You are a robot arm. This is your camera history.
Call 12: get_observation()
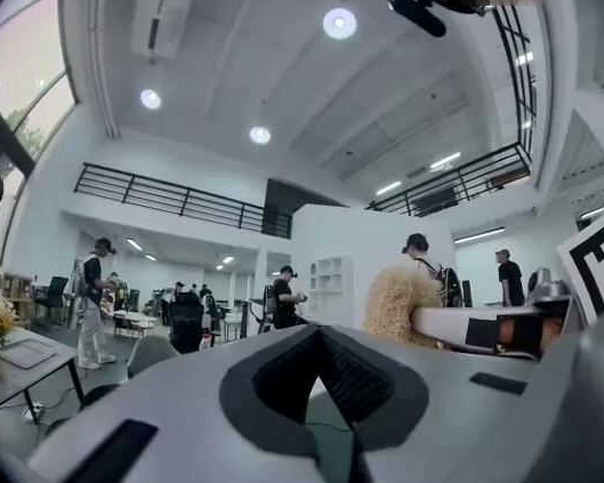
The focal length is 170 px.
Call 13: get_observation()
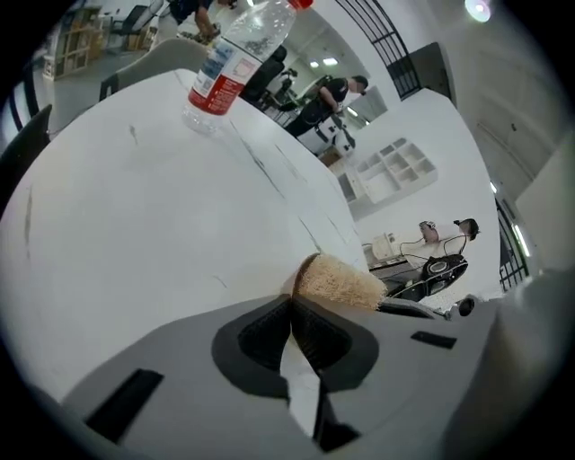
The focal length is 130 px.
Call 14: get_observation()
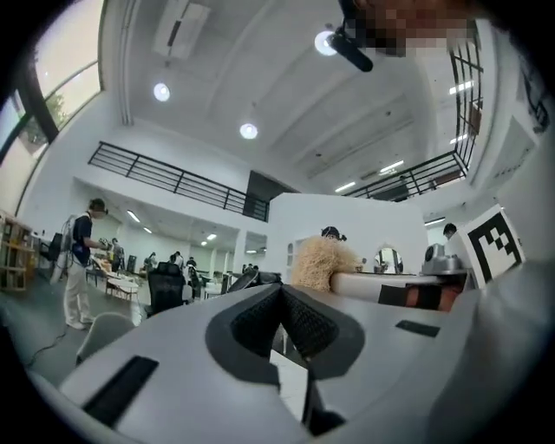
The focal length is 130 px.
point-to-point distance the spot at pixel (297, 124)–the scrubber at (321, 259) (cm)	556
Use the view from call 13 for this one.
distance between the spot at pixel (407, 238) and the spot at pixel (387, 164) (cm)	130
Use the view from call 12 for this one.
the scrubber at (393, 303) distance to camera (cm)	13
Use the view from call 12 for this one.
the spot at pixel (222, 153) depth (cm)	452
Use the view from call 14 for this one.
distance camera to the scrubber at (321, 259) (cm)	13
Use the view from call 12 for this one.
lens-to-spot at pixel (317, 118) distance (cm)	459
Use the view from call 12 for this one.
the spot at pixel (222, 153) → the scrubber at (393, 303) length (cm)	565
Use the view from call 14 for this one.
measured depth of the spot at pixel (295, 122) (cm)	423
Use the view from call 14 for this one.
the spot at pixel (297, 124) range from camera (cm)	428
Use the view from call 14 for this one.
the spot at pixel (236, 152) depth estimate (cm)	440
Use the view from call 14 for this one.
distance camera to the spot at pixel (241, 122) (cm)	409
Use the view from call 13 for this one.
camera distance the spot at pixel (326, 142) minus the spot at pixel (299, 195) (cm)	211
